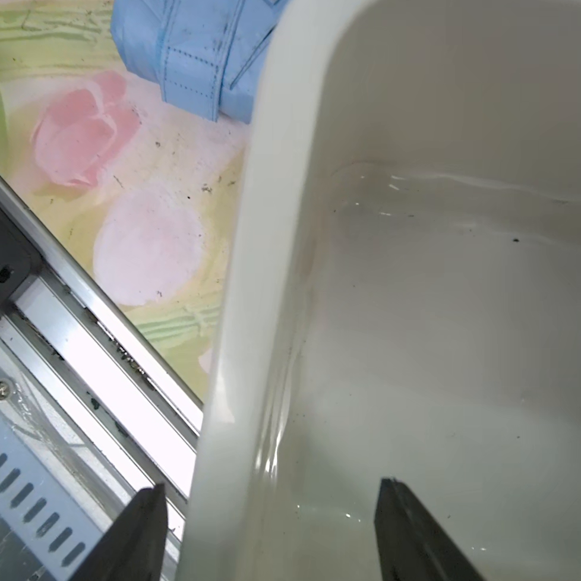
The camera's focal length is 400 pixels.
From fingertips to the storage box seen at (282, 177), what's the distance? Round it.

0.07 meters

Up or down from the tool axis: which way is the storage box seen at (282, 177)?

up

